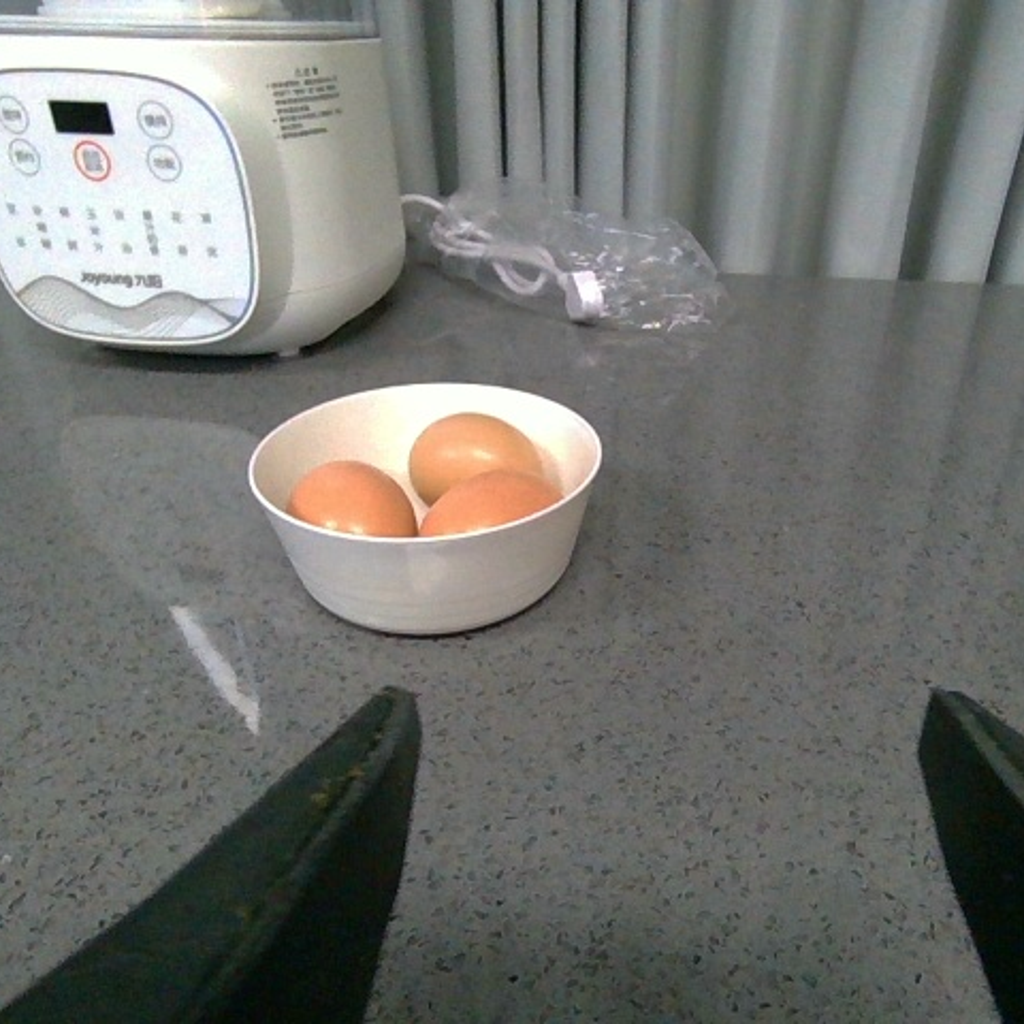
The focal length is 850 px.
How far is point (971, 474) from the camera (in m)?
0.39
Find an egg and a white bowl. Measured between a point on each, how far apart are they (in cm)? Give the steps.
Egg: at (344, 496), depth ≈ 27.8 cm
White bowl: at (393, 585), depth ≈ 25.7 cm
Difference across the image ≈ 3.5 cm
Depth difference = 27.8 - 25.7 = 2.1 cm
Total distance = √(difference across the image² + depth difference²) = √(3.5² + 2.1²) = 4.1 cm
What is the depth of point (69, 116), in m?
0.40
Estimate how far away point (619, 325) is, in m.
0.56
